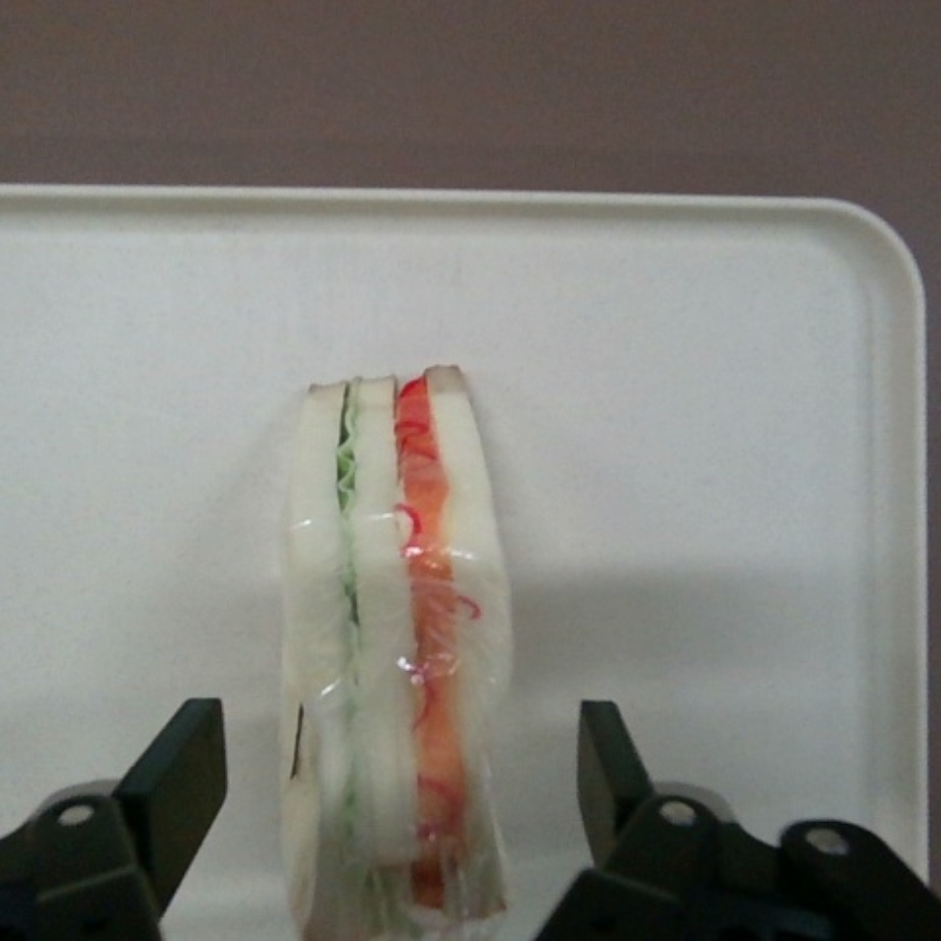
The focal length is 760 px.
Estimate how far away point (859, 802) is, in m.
0.25
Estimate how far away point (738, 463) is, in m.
0.24
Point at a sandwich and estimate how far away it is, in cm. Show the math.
Position in the image: (395, 687)
Endpoints: (282, 651), (510, 656)
Apparent span = sqrt((510 - 282)^2 + (656 - 651)^2) = 228 px
Real span ≈ 4.7 cm
Distance = focal length * real span / apparent span = 760 * 4.7 / 228 = 15.7 cm
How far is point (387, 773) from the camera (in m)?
0.14
